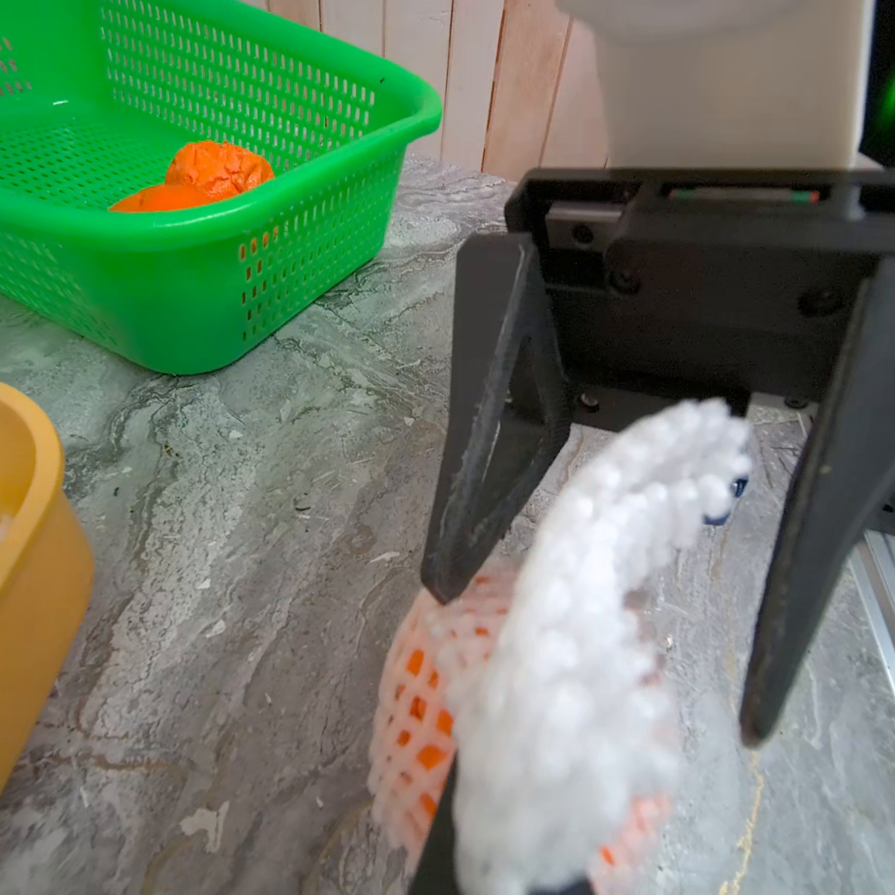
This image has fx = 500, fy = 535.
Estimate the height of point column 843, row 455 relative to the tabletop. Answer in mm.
It's 151 mm up.
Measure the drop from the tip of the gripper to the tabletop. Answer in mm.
The drop is 94 mm.
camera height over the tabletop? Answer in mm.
It's 197 mm up.
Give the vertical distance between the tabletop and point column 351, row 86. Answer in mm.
It's 82 mm up.
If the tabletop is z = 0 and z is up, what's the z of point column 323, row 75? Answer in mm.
Its height is 82 mm.
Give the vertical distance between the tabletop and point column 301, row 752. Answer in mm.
It's 0 mm up.
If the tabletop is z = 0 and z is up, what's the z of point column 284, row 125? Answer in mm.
Its height is 44 mm.
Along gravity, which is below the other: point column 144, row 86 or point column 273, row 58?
Point column 144, row 86 is lower.
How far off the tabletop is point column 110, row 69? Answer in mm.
It's 37 mm up.
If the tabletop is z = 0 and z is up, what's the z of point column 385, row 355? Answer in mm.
Its height is 0 mm.
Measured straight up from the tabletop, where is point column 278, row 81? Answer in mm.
It's 70 mm up.
